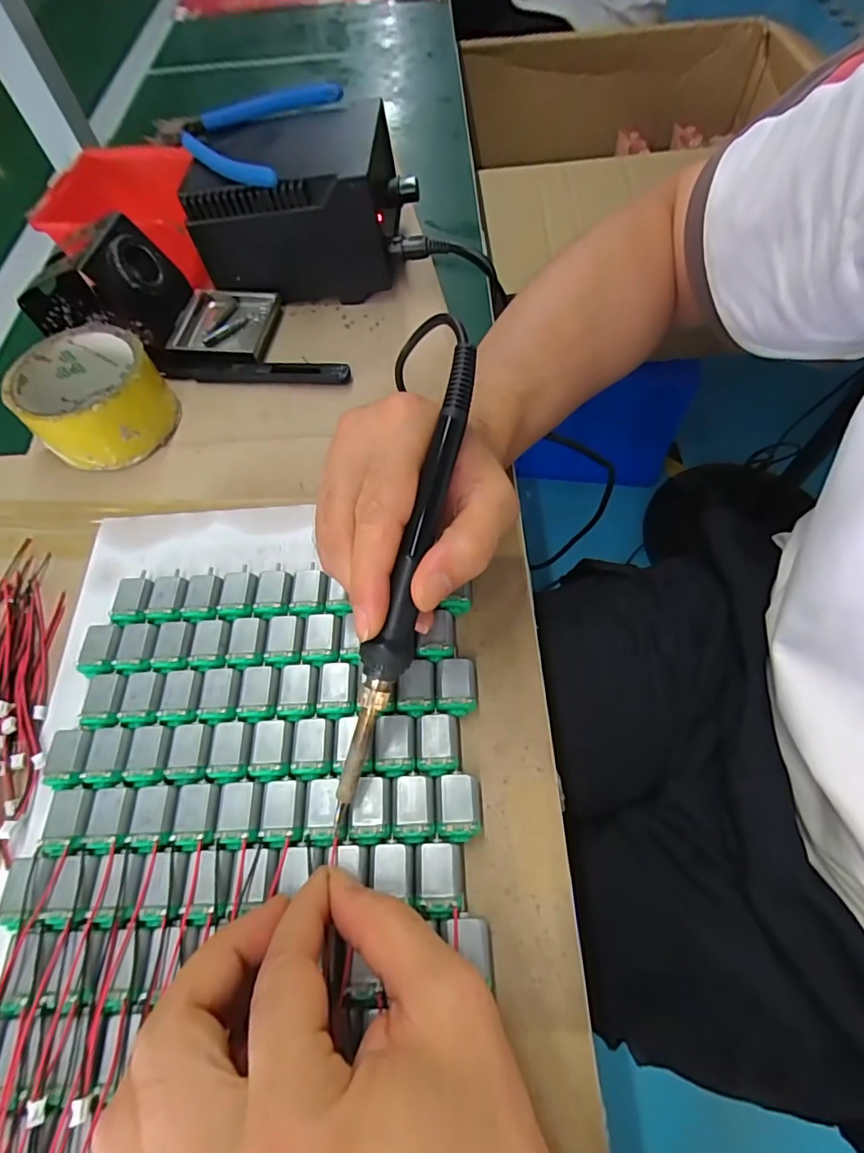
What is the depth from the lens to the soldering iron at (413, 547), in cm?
21.5
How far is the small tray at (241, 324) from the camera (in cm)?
38.9
